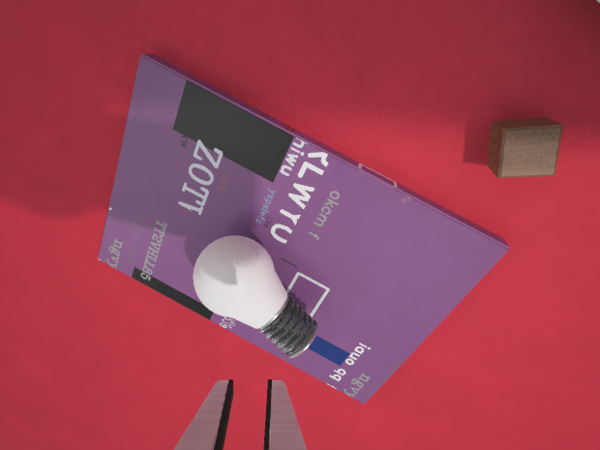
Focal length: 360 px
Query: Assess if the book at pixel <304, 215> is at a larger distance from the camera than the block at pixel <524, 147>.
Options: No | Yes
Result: Yes
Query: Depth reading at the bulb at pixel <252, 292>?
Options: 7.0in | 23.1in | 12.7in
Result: 7.0in
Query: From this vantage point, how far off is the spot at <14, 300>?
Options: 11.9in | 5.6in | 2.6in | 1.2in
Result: 11.9in
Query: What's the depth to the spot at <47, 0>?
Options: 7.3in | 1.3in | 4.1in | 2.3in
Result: 7.3in
